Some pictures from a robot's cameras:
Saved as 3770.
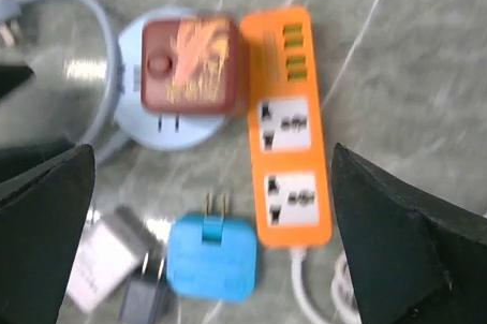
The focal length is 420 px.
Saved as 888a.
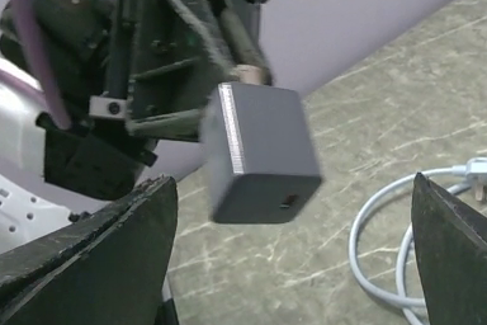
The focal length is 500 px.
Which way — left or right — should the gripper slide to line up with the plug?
Right.
